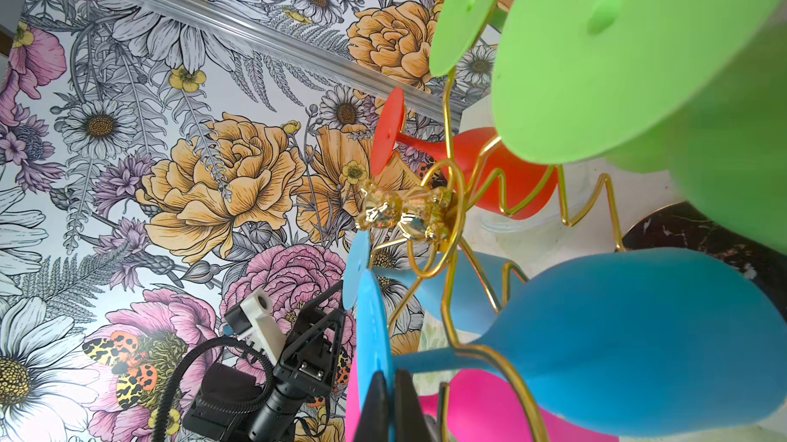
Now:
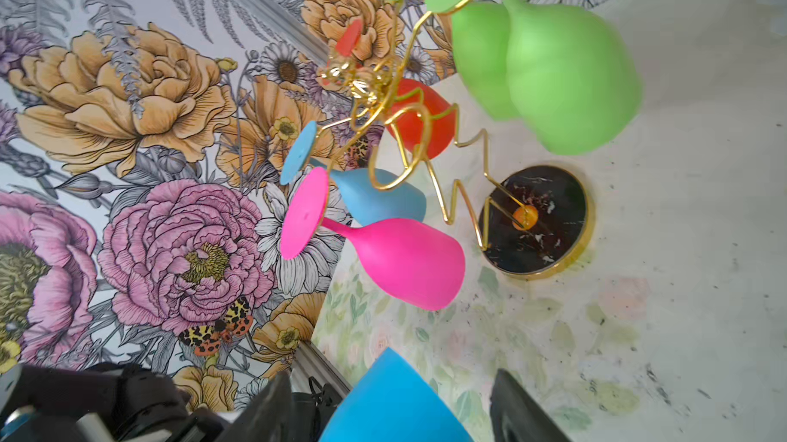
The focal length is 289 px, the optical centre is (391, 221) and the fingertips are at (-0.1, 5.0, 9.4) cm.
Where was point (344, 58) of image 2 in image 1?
[383, 193]
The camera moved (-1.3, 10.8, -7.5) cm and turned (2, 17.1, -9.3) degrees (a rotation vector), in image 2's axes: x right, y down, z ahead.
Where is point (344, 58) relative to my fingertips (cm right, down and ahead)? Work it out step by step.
In image 1: (383, 193)
Lens distortion: small
With the camera's turn undone = (383, 193) rotated by (-2, -17.1, 9.3) degrees = (298, 194)
Shift in y = 194 - 58 = 136 px
Pixels from centre = 194 - 221 = -27 px
Depth = (focal length · move down - pixels from centre · move ahead) / shift = (289 · 10.8 - (-27) · (-7.5)) / 136 = (3121.2 - 202.5) / 136 = 2918.7 / 136 = 21.5 cm
Right of the camera ≈ -3.5 cm
Down from the camera ≈ -11.4 cm
From the fingertips = (right, down, depth) - fingertips = (-3.5, -11.4, 21.5) - (-0.1, 5.0, 9.4) = (-3.4, -16.4, 12.1) cm
Between the fingers? no
